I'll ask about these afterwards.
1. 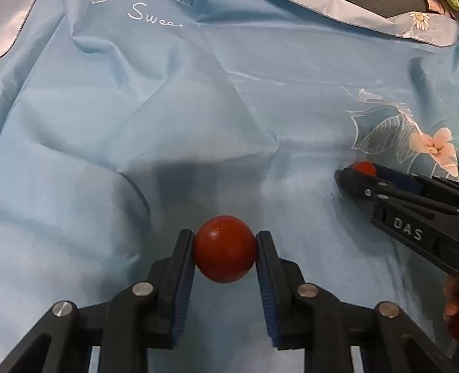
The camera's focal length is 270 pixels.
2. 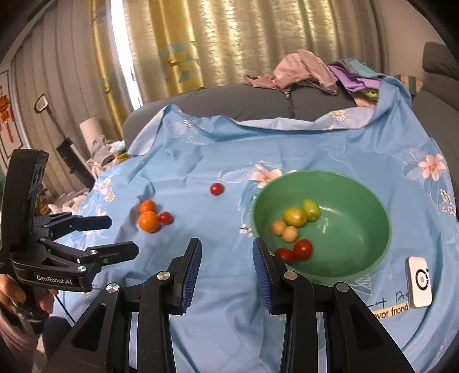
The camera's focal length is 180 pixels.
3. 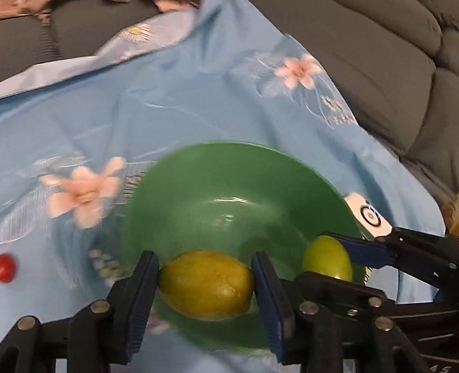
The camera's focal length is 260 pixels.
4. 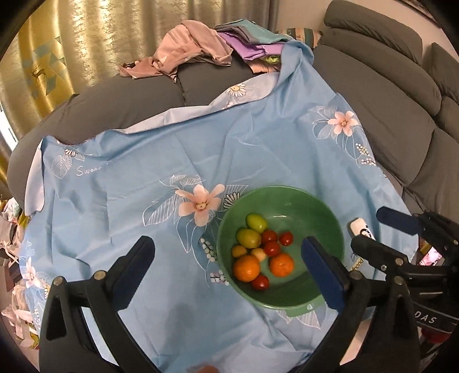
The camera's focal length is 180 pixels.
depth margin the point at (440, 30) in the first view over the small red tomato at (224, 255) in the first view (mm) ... 281
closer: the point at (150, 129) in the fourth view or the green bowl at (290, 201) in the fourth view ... green bowl at (290, 201) in the fourth view
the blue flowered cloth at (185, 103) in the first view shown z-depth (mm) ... 185
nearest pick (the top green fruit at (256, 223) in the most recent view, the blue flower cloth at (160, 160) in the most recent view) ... top green fruit
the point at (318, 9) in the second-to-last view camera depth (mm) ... 670
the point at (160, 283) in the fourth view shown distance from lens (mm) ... 263
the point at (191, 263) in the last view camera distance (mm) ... 290
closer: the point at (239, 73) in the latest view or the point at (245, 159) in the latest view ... point at (245, 159) in the latest view
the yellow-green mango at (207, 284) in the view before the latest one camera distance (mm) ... 96
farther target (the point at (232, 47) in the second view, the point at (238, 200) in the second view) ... point at (232, 47) in the second view
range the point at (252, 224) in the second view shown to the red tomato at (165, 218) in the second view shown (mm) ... 194
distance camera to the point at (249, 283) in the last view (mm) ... 250
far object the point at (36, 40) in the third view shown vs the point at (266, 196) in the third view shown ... point at (36, 40) in the third view shown
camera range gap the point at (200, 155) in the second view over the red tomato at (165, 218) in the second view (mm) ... 191
